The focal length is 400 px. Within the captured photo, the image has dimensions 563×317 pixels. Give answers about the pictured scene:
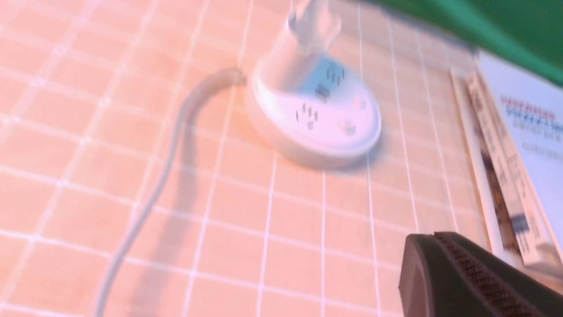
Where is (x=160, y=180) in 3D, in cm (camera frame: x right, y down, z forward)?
(-8.5, 1.2, 27.9)

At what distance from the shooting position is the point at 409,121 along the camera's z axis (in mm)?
433

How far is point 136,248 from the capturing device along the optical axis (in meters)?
0.25

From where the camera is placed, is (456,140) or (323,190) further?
(456,140)

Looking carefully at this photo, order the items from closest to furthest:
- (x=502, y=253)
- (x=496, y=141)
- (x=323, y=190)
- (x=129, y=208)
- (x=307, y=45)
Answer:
(x=129, y=208), (x=307, y=45), (x=323, y=190), (x=502, y=253), (x=496, y=141)

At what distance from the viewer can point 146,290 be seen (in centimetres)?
23.8

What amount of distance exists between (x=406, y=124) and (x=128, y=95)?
28.0 centimetres

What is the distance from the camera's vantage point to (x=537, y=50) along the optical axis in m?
0.63

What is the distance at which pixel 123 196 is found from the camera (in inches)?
10.32

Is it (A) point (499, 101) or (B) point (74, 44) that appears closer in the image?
(B) point (74, 44)

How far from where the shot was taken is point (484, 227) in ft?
1.29

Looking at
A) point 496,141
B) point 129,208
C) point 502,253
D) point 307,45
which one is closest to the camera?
point 129,208

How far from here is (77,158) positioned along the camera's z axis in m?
0.26

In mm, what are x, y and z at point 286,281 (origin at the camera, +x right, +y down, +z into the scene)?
(3, 83, 278)

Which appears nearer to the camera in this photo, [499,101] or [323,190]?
[323,190]

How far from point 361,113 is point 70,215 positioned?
24.4 cm

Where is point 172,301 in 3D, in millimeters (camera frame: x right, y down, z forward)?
(-66, 84, 241)

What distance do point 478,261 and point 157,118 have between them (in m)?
0.26

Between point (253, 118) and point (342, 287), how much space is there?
0.15 metres

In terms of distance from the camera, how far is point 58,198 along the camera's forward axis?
24.4cm

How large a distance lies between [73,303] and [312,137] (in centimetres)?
19.8

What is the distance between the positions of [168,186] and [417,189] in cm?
23.3

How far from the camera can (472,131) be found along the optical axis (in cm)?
46.2
